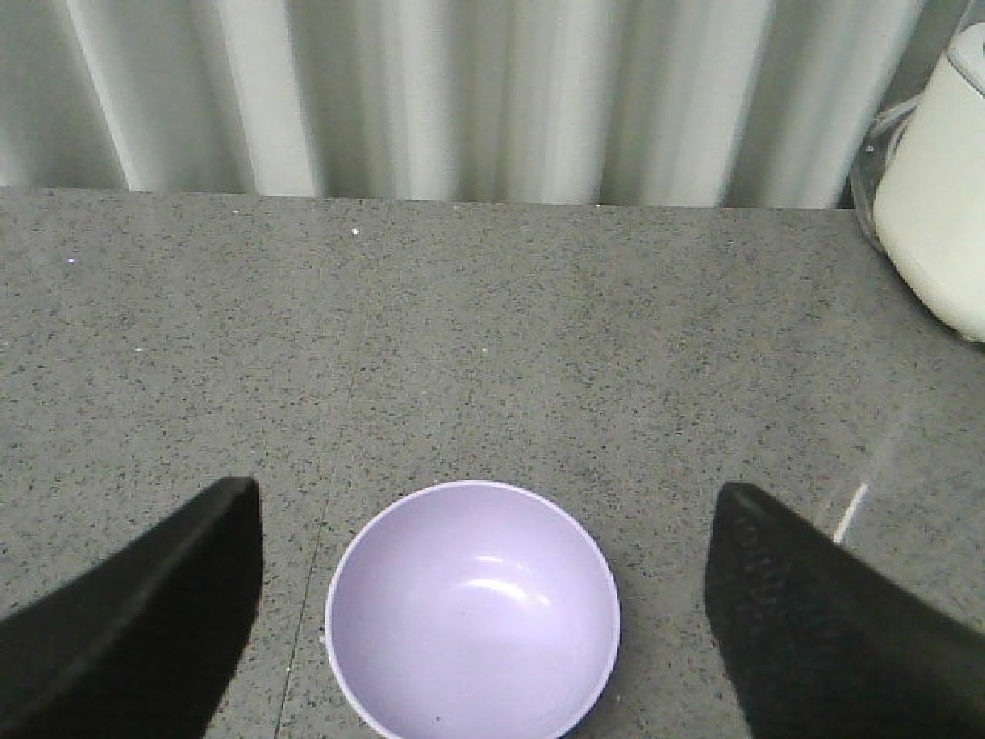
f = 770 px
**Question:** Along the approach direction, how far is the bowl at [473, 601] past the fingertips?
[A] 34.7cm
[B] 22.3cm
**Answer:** B

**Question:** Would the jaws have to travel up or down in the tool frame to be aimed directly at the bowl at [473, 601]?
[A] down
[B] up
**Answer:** A

